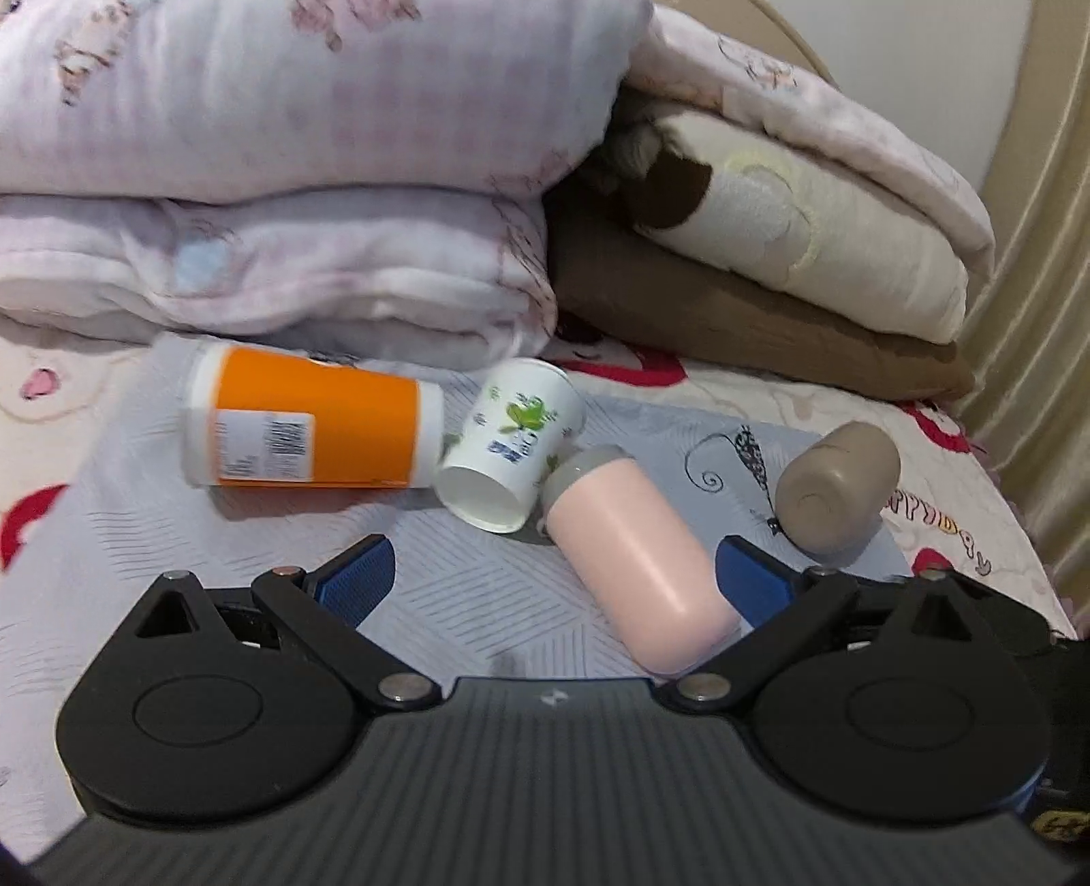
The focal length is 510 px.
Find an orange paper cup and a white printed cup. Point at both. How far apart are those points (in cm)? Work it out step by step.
Orange paper cup: at (266, 416), depth ≈ 22.0 cm
White printed cup: at (528, 407), depth ≈ 28.1 cm
Difference across the image ≈ 12.6 cm
Depth difference = 28.1 - 22.0 = 6.1 cm
Total distance = √(difference across the image² + depth difference²) = √(12.6² + 6.1²) = 14.0 cm
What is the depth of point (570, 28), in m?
0.256
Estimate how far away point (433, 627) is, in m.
0.230
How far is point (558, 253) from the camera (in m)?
0.491
